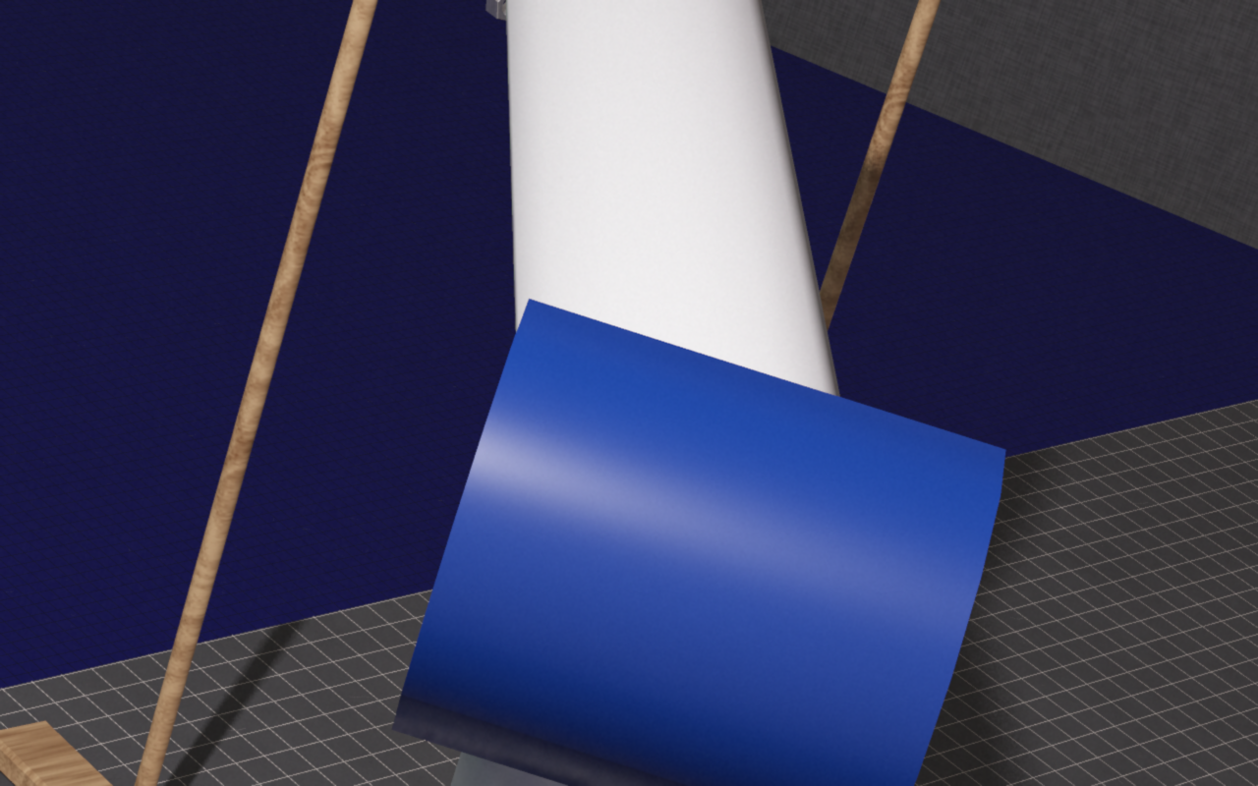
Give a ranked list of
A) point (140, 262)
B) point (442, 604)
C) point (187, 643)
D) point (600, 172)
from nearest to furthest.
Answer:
point (442, 604) → point (600, 172) → point (187, 643) → point (140, 262)

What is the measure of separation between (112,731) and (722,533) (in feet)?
3.384

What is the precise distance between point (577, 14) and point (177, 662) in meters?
0.653

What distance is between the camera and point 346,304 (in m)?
4.014

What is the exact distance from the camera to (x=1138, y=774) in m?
2.033

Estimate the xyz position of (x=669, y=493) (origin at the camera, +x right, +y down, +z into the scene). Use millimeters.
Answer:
(8, 19, 823)

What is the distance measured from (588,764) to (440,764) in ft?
3.397

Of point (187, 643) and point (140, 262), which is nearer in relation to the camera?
point (187, 643)

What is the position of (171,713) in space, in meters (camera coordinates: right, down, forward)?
(-0.175, 0.123, 1.709)

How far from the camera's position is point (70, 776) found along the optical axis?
1762 mm

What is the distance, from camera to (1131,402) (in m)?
4.309

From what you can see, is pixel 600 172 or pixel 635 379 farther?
pixel 600 172

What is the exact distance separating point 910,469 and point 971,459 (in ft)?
0.053

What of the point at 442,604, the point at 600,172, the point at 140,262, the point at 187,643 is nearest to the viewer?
the point at 442,604

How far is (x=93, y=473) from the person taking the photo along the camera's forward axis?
3.614 m

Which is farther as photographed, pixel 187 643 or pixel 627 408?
pixel 187 643

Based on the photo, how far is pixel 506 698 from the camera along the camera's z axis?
2.729ft

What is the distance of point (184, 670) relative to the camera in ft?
5.578

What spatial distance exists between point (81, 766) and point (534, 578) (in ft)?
3.205

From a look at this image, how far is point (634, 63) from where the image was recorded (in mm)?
1049

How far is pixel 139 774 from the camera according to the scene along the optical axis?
5.653 feet

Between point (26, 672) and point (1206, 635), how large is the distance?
1361 millimetres

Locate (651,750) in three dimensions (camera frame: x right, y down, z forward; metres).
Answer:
(0.004, 0.067, 0.833)
